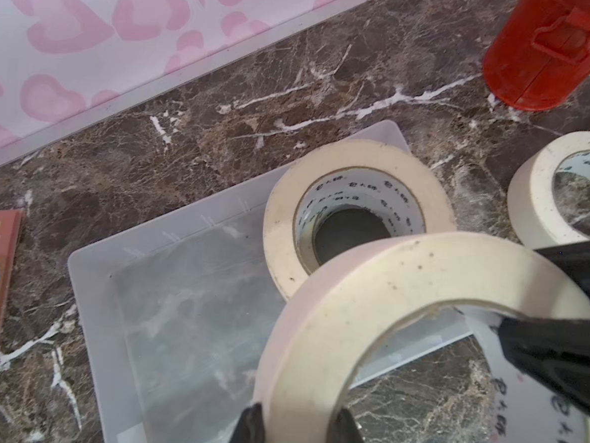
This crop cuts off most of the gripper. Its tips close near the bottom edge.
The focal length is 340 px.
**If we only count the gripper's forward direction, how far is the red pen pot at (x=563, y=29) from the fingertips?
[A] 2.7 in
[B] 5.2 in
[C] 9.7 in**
C

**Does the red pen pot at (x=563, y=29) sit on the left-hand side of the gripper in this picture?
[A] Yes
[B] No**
B

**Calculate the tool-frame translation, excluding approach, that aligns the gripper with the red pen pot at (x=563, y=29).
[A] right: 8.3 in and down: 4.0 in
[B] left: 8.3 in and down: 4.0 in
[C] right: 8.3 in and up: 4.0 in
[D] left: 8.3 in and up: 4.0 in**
C

